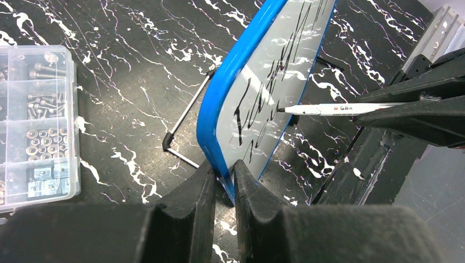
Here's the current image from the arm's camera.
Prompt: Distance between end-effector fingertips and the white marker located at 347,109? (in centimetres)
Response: 11.8 centimetres

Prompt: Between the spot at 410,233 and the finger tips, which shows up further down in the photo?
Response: the spot at 410,233

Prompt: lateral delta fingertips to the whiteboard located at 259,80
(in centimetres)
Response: 1.6 centimetres to the right

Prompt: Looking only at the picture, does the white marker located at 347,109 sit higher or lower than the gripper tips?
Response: higher

